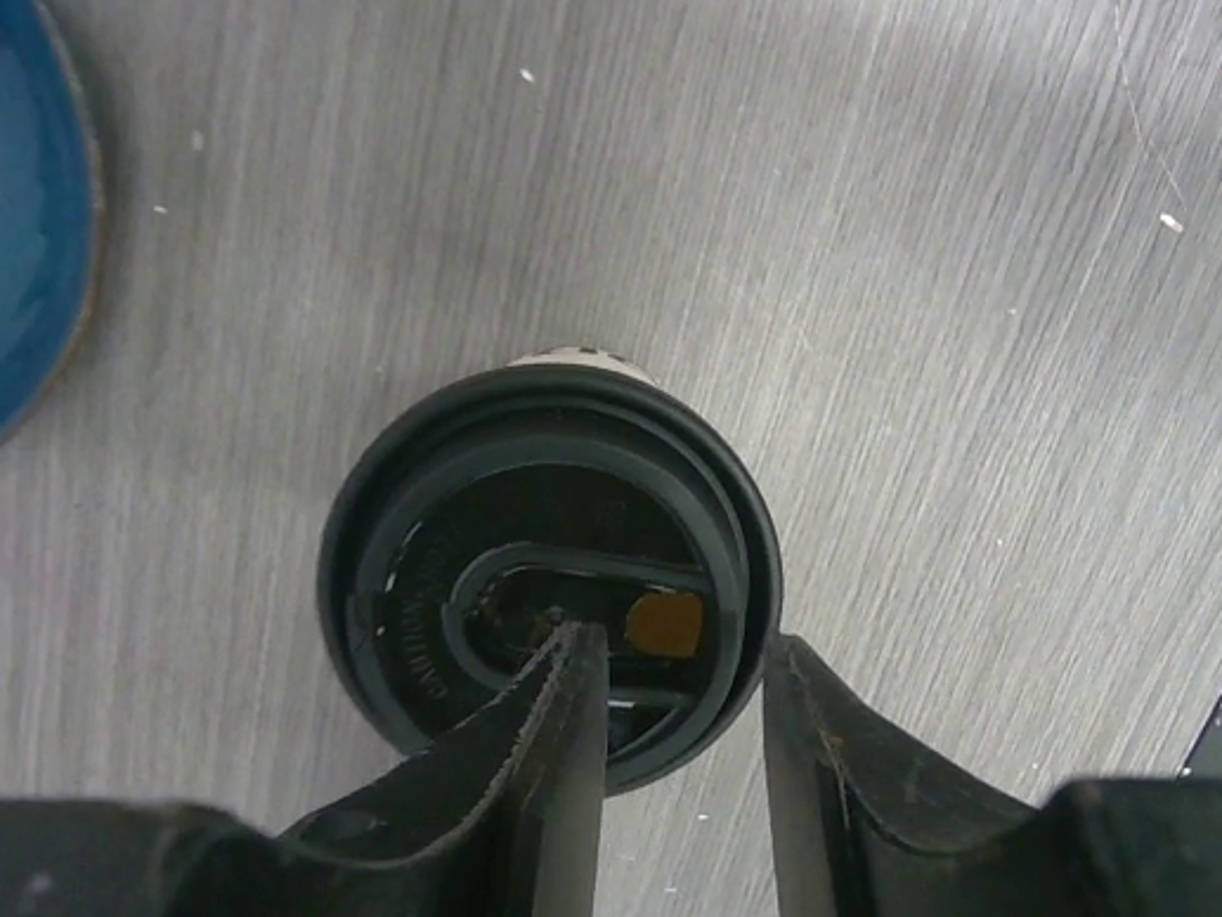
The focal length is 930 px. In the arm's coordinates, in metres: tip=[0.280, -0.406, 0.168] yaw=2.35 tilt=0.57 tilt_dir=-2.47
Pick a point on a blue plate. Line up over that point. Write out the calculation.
Blue plate: at (22, 154)
Going straight down, the gripper lands at: (680, 623)
Error right in the image ≈ -0.157 m
Error up in the image ≈ 0.082 m
Image right, in the arm's axes = (cos(yaw), sin(yaw)) = (cos(2.35), sin(2.35)) = (-0.703, 0.711)
Image up, in the arm's axes = (-sin(yaw), cos(yaw)) = (-0.711, -0.703)
Move = error right × image right + error up × image up = -0.157 × (-0.703, 0.711) + 0.082 × (-0.711, -0.703) = (0.052, -0.169) m
Target = tip + move = (0.280, -0.406) + (0.052, -0.169) = (0.332, -0.575) m
Length of the move = √(0.052² + (-0.169)²) = 0.177 m
Lined up to begin with (within 0.02 m)? 0.177 ≥ 0.02, so no
